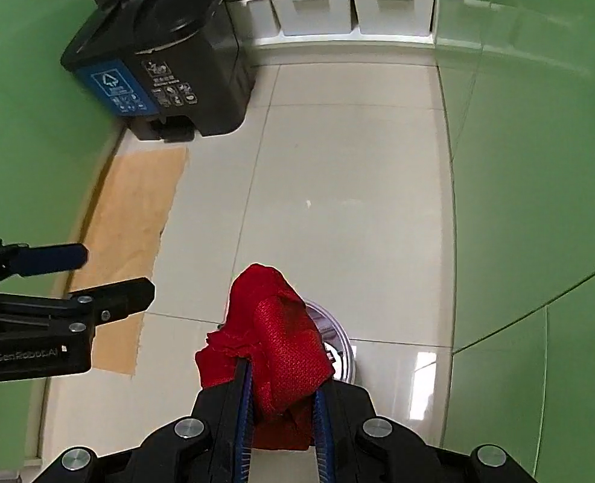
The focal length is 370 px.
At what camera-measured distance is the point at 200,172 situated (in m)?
0.918

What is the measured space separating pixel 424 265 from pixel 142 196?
28.21 inches

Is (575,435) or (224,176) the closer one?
(575,435)

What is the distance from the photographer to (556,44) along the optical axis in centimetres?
21.7

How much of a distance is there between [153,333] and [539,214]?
75.9 centimetres

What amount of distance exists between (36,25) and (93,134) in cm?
37.4

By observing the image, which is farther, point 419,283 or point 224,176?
point 224,176

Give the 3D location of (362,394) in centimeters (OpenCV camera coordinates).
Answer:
(1.7, 4.0, 9.1)

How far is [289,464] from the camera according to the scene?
0.610 metres

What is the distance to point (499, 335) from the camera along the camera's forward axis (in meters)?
0.366

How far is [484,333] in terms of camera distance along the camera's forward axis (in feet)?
1.418

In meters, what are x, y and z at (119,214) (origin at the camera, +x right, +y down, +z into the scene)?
(-0.476, -0.077, 0.914)

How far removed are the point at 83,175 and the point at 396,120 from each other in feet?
2.764

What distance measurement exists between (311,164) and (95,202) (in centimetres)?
62.0

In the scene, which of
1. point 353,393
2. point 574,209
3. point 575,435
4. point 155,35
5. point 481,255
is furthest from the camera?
point 155,35

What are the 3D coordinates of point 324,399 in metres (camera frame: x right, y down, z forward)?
(0.007, 0.040, 0.088)

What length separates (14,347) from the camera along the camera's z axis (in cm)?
10.2

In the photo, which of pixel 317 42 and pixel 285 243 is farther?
pixel 317 42

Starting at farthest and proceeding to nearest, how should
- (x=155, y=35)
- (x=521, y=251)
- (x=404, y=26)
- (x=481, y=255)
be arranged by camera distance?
(x=404, y=26) → (x=155, y=35) → (x=481, y=255) → (x=521, y=251)

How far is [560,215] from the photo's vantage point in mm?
243

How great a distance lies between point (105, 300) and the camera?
159 mm

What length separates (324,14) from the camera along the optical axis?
863 mm

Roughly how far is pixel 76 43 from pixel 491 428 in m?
1.113
